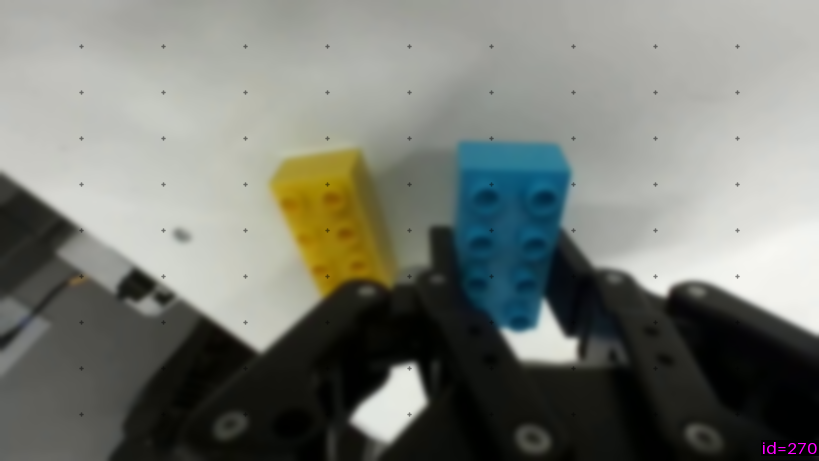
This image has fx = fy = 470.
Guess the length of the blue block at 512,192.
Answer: 6.3 cm
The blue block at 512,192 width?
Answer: 3.2 cm
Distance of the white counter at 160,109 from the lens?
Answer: 17.7 cm
